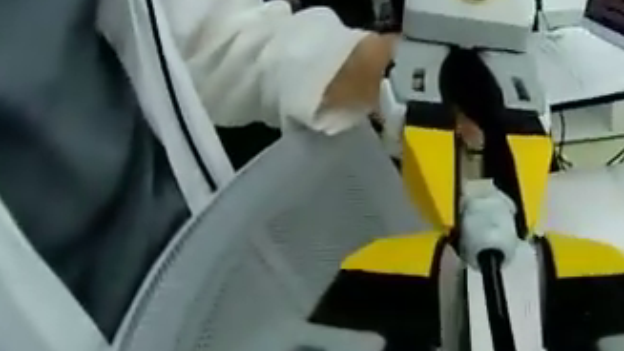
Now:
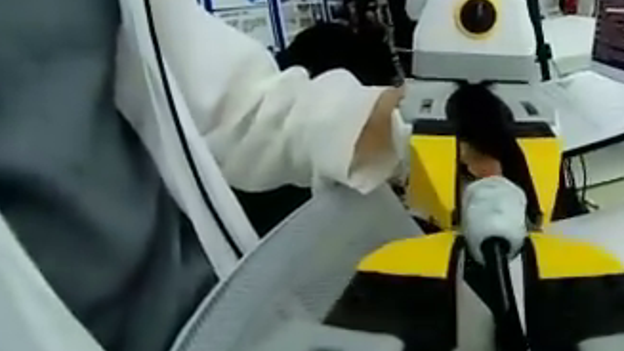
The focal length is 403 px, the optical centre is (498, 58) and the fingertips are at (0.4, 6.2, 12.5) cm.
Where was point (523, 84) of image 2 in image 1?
[517, 54]
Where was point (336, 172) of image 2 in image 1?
[303, 113]
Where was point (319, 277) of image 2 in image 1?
[291, 208]
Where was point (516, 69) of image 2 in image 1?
[511, 38]
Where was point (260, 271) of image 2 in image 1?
[233, 208]
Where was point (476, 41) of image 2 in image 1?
[473, 6]
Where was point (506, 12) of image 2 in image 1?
out of view
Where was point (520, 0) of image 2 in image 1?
out of view
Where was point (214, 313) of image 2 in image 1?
[185, 250]
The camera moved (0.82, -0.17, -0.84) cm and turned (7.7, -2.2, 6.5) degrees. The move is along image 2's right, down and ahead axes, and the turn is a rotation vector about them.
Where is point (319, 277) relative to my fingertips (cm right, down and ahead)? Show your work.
Match in image 1: (291, 208)
Lens distortion: too large to triangulate
Depth ≈ 23.9 cm
Right of the camera ≈ -12.9 cm
Down from the camera ≈ 15.9 cm
From the fingertips = (right, down, depth) - fingertips = (-12.9, 15.9, 23.9) - (0.4, 6.2, 12.5) = (-13.3, 9.7, 11.4) cm
Between the fingers? no
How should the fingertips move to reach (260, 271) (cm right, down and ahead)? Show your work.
Match in image 1: (233, 208)
Lens distortion: too large to triangulate
Depth ≈ 19.9 cm
Right of the camera ≈ -15.3 cm
Down from the camera ≈ 13.8 cm
From the fingertips = (right, down, depth) - fingertips = (-15.3, 13.8, 19.9) - (0.4, 6.2, 12.5) = (-15.7, 7.6, 7.4) cm
Between the fingers? no
